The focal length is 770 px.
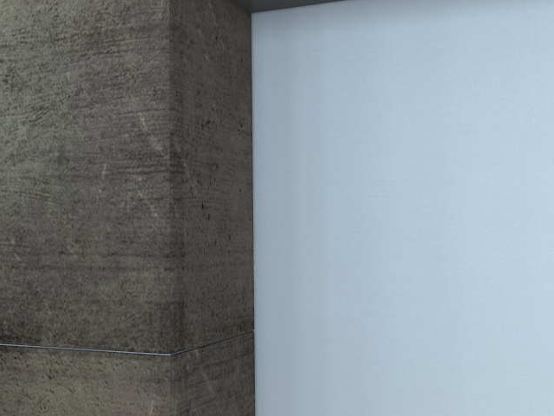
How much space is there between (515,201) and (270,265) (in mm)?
544

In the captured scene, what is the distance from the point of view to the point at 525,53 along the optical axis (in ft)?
5.19

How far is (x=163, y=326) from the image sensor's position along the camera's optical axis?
1.39 m

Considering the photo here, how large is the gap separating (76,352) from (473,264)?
815 mm

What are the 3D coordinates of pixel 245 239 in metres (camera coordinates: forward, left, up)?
(1.73, 0.07, -0.07)

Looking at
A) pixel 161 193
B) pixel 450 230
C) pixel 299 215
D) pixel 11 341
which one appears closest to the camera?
pixel 161 193

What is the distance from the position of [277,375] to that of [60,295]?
0.54m

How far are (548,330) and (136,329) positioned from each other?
80 cm

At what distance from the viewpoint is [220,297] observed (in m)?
1.60

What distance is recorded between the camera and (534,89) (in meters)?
1.58

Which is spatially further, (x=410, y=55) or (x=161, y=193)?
(x=410, y=55)

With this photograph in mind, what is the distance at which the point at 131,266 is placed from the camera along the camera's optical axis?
1.42 metres

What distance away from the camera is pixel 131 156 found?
143cm

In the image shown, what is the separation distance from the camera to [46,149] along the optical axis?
1.50m

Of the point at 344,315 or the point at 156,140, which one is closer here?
the point at 156,140

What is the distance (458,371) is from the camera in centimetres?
161

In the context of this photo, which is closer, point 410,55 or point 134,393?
point 134,393

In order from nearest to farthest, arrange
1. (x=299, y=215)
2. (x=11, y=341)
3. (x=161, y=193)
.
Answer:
(x=161, y=193), (x=11, y=341), (x=299, y=215)

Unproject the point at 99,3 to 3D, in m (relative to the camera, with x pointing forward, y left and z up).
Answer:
(1.47, 0.35, 0.40)

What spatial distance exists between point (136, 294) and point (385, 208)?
58cm

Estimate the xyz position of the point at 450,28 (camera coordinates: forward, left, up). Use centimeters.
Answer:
(164, -37, 38)

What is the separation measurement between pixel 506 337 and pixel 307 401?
0.45 meters

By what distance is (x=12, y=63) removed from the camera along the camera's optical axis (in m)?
1.54
